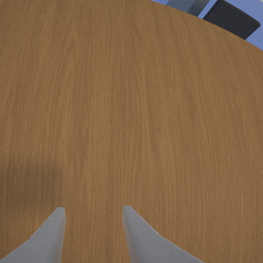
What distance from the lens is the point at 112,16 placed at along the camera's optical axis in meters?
0.318

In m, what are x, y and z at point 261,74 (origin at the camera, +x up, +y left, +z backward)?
(0.148, -0.358, -0.454)

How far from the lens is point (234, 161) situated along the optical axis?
312mm

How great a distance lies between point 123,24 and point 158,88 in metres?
0.136

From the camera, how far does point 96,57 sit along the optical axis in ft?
0.908

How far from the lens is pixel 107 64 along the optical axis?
27.9 centimetres

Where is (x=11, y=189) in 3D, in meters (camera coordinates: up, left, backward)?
(-0.065, 0.128, -0.185)

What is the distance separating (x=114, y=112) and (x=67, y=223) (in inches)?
5.81

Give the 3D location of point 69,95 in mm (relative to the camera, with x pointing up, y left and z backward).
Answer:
(46, 77, -244)

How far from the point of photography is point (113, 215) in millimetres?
218

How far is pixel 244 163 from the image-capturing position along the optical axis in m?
0.321

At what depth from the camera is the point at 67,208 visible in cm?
20.2

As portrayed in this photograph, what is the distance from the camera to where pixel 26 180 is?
19.4 cm

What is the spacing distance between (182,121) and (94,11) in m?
0.242

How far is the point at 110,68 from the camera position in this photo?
0.915 ft
